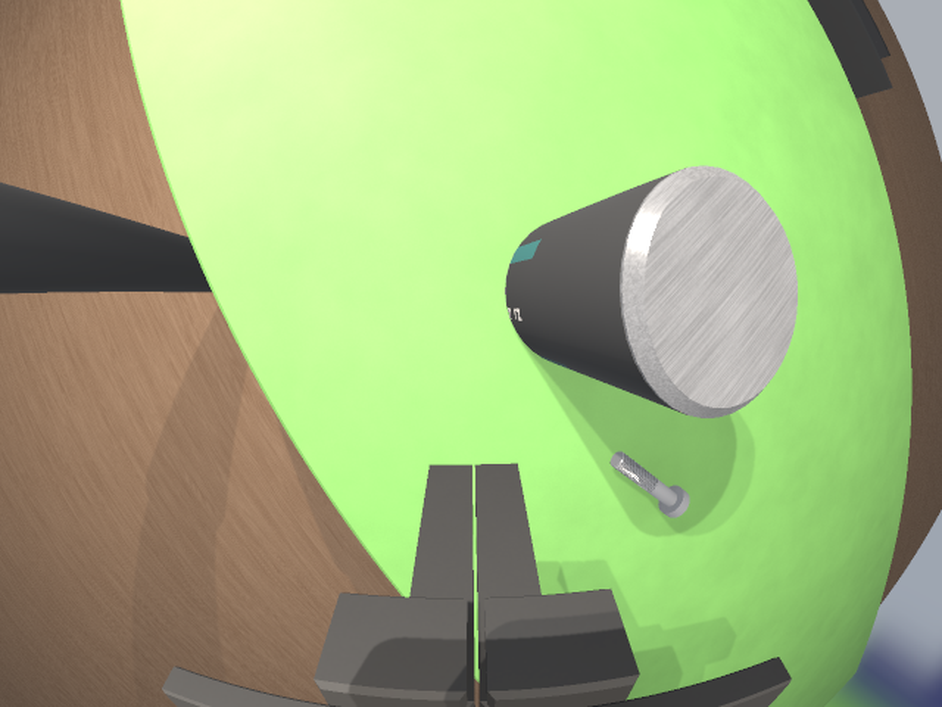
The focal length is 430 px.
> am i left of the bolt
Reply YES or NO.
YES.
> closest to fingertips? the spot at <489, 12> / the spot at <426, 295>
The spot at <426, 295>.
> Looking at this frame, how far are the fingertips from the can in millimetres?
70 mm.
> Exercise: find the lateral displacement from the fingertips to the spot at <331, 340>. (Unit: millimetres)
64 mm left.
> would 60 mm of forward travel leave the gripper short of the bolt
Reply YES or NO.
YES.
